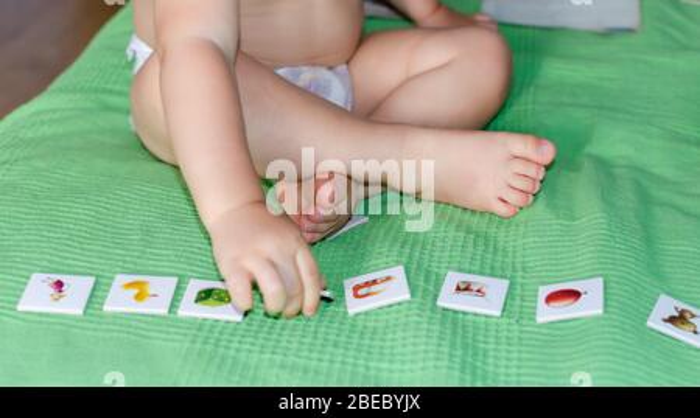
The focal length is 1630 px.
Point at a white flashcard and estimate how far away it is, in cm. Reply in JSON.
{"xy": [56, 294], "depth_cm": 112.0}
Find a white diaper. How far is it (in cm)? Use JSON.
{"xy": [294, 75], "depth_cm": 128.6}
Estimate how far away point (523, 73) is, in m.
1.399
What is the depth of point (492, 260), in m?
1.146
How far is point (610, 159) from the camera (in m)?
1.260
